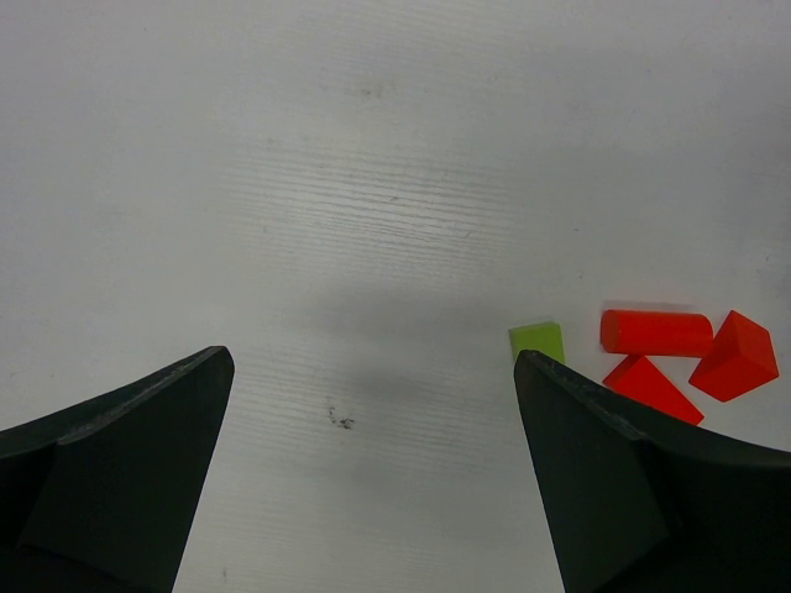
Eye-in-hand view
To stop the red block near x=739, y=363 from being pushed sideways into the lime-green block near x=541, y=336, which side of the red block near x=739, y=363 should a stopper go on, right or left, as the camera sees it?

Left

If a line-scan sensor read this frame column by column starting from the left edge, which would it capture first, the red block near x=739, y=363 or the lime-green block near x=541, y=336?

The lime-green block

